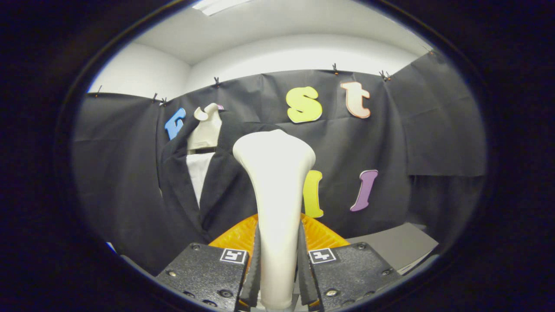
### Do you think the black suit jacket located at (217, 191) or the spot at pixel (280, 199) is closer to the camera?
the spot at pixel (280, 199)

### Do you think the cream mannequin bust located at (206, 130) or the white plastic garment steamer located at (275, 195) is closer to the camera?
the white plastic garment steamer

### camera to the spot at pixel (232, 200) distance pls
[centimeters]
27.0 cm

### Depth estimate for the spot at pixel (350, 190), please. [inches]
28.1 in

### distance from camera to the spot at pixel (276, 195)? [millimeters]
117 mm

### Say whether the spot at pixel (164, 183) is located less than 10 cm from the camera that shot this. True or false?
false

